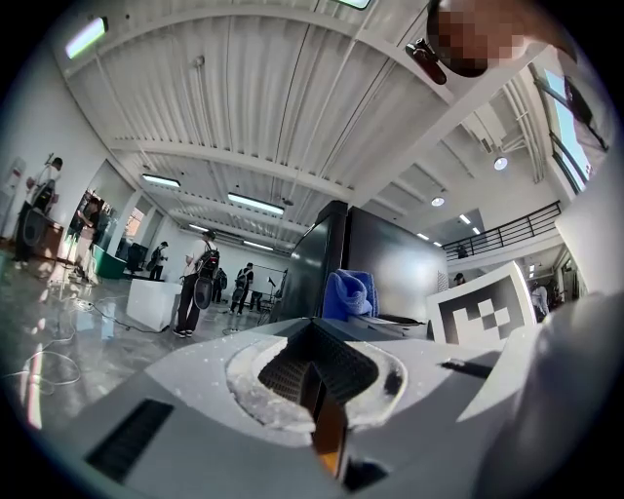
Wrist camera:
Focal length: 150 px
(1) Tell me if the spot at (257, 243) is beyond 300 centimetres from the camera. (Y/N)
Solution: Y
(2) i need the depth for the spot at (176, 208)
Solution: 391 centimetres.
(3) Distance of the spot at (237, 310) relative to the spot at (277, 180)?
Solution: 398 centimetres or so.
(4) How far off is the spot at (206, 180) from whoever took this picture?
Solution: The spot at (206, 180) sits about 281 centimetres away.
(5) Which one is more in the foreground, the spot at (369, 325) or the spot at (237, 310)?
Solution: The nearer one is the spot at (369, 325).
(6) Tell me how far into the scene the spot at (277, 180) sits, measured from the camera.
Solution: Somewhere near 263 centimetres.
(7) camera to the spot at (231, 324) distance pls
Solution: Looks like 300 centimetres.
